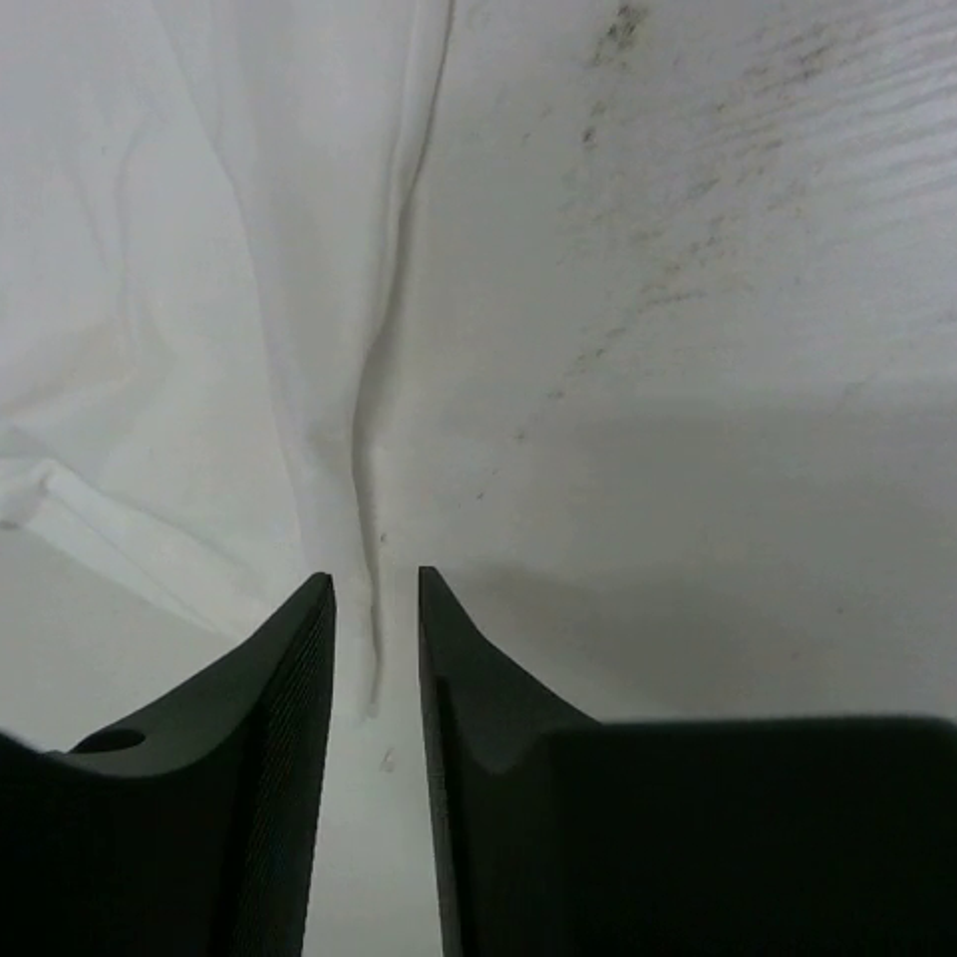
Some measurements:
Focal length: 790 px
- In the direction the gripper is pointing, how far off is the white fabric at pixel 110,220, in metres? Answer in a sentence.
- The along-axis distance from the fingertips to the white fabric at pixel 110,220 works out to 0.124 metres.
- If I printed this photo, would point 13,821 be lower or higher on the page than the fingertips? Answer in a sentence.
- In the photo, point 13,821 appears lower than the fingertips.
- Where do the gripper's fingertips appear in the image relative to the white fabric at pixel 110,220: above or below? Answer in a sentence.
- The gripper's fingertips appear below the white fabric at pixel 110,220 in the image.
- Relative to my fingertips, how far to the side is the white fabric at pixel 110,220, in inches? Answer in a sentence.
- The left/right displacement of the white fabric at pixel 110,220 relative to the tool tip is 3.1 inches left.
